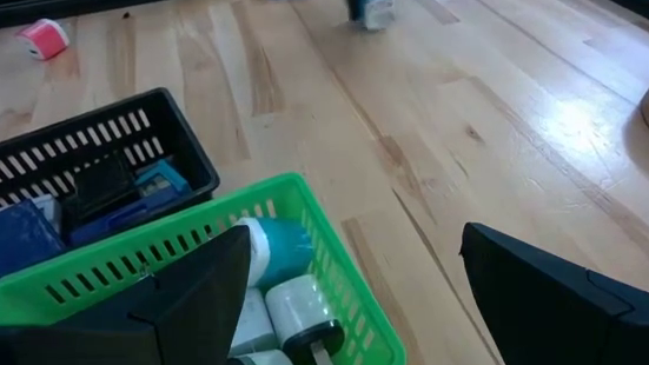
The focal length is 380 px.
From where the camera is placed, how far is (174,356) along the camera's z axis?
0.213 ft

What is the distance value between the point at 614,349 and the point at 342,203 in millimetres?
209

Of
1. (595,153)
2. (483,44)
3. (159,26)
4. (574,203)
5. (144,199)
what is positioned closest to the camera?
(144,199)

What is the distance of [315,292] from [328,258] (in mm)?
19

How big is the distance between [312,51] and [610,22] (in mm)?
324

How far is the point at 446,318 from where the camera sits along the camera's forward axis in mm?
208

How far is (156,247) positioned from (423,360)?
0.486ft

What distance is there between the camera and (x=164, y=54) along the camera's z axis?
40.6 cm

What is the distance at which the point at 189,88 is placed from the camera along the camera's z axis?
36.2 centimetres

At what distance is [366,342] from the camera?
162mm

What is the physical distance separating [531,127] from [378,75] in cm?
14.0

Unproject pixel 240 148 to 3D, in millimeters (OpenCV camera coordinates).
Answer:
(-66, -27, 304)

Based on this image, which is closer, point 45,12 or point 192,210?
point 192,210

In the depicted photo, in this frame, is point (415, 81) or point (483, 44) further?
point (483, 44)

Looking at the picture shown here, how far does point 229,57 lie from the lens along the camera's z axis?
396 mm

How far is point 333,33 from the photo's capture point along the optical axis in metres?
0.418

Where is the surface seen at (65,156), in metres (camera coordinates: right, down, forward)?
(-0.175, -0.018, 0.258)

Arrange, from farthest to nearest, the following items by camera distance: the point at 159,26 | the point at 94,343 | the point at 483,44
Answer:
the point at 159,26
the point at 483,44
the point at 94,343

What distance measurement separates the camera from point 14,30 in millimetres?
461

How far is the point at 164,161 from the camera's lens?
272 mm

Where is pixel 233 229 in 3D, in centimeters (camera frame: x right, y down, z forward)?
(-2.4, 1.2, 10.1)

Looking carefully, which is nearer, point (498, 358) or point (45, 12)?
point (498, 358)

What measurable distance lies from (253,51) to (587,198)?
327mm
